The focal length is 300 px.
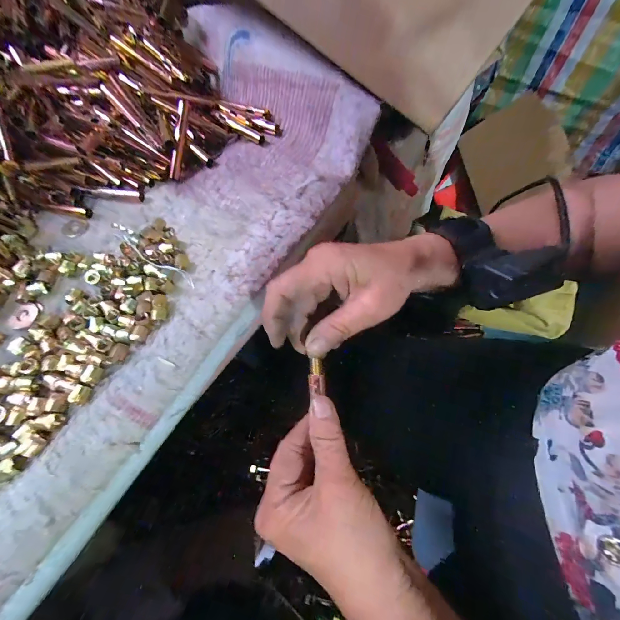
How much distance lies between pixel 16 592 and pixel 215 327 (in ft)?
0.620

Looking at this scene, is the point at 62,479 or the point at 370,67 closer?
the point at 62,479

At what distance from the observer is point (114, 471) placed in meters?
0.202

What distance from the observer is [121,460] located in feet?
0.671

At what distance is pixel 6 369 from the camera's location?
0.743 feet

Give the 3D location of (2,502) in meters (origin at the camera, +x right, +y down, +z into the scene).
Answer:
(-0.191, 0.119, 0.185)

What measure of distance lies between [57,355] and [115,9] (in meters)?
0.415

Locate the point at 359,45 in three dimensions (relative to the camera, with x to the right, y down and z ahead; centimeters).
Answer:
(5.7, -30.8, 34.9)

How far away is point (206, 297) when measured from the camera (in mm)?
259

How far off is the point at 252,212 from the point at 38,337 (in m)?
0.216

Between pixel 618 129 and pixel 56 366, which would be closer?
pixel 56 366

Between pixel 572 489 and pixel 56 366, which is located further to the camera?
pixel 56 366

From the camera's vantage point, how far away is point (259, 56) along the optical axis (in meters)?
0.350

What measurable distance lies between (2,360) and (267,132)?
0.350 metres

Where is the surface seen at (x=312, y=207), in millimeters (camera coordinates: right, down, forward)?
(3, -107, 315)

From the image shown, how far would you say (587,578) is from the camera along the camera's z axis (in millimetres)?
180

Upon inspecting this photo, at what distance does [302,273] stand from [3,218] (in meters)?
0.325

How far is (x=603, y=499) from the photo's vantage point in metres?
0.184

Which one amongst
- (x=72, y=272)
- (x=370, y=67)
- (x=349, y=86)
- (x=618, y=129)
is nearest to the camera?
(x=72, y=272)

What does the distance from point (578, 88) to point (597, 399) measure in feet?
3.252

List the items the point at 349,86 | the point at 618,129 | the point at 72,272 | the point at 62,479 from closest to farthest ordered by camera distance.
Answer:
the point at 62,479, the point at 72,272, the point at 349,86, the point at 618,129

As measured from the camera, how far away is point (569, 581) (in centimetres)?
18.4

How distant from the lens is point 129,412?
0.215 m
